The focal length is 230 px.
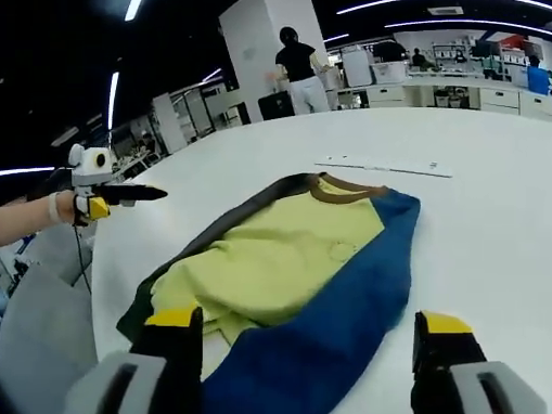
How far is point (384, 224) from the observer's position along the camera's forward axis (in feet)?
0.849

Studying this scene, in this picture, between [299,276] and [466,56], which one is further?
[466,56]

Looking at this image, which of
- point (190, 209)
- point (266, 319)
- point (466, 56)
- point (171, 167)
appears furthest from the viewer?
point (466, 56)

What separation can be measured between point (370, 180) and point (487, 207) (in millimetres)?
205

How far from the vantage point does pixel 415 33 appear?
3777mm

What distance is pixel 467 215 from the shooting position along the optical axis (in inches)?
8.51

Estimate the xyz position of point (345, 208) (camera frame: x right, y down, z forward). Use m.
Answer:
(0.098, 0.002, 0.313)

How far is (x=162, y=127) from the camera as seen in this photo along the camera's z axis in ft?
17.191

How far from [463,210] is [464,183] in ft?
0.255

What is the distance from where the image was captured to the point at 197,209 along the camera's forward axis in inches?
19.77

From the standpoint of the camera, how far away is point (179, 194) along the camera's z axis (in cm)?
65.3

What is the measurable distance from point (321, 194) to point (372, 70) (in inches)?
88.57

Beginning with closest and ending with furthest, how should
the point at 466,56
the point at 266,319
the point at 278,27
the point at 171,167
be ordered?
1. the point at 266,319
2. the point at 171,167
3. the point at 278,27
4. the point at 466,56

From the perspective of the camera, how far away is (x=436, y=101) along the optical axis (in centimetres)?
326.9

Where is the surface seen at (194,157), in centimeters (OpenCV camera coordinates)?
(-42.9, -25.3, 112.3)

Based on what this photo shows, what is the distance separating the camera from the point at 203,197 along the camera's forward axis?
0.555 meters

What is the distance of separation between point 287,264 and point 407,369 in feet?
0.558

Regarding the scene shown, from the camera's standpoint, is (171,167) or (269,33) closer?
(171,167)

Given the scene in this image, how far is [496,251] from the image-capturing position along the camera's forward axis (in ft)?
0.510

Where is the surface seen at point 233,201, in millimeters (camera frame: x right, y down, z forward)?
(-89, -12, 474)

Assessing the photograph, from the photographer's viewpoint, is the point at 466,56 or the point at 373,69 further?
the point at 466,56

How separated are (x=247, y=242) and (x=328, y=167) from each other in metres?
0.252

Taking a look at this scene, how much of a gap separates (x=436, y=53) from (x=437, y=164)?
5.992 metres
